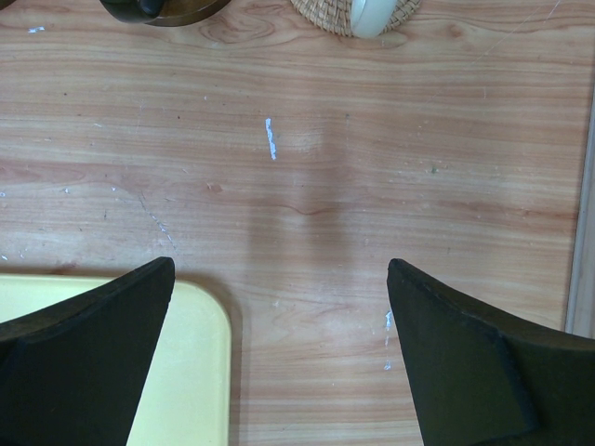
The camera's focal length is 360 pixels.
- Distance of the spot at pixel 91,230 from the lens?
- 228 mm
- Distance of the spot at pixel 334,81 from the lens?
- 228 mm
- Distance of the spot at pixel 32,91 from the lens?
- 220 mm
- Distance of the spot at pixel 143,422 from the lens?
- 237 mm
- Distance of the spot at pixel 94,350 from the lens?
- 92 mm
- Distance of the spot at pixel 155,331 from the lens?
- 132 mm
